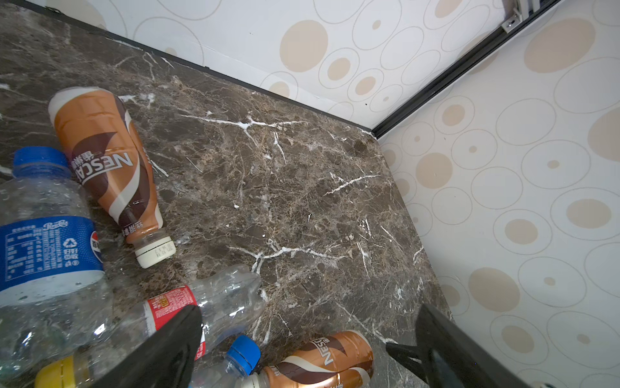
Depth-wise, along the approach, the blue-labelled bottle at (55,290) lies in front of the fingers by 4.3 centimeters.
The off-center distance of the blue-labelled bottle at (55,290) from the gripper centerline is 16.7 centimeters to the left.
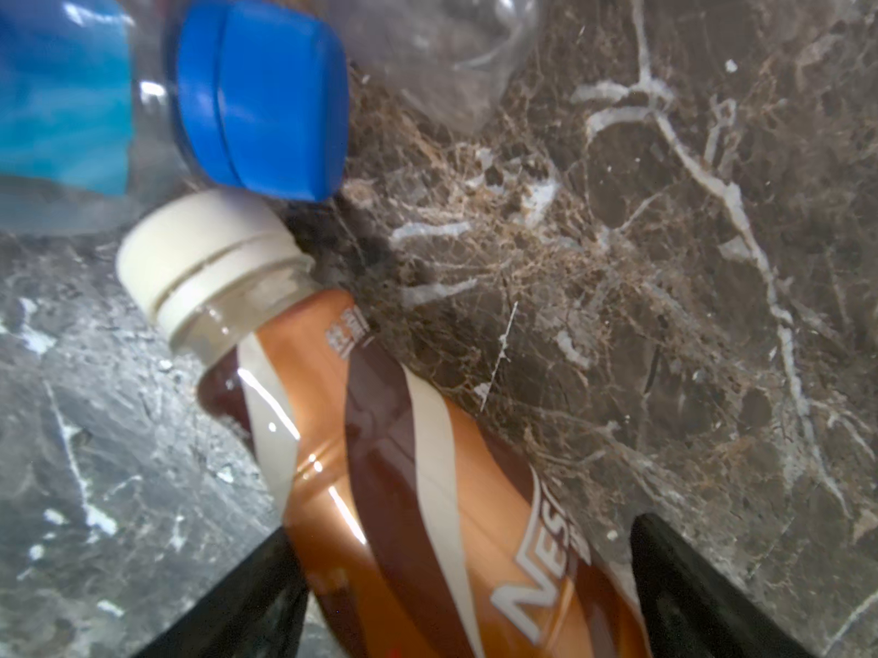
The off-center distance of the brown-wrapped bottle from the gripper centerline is 0.3 centimeters to the left.
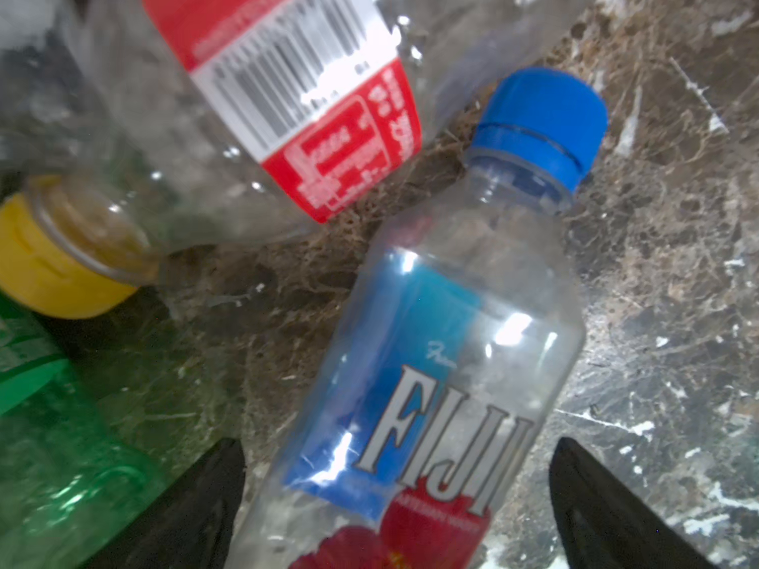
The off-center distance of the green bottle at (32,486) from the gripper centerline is 9.2 centimeters to the left.
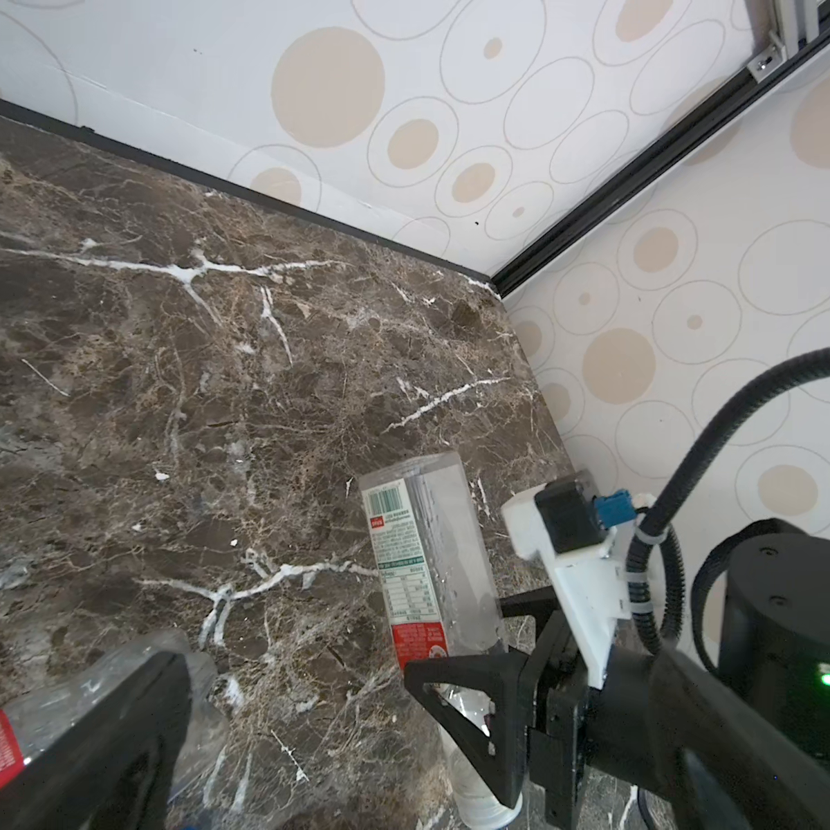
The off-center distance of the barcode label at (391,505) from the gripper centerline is 1.2 centimeters to the left.
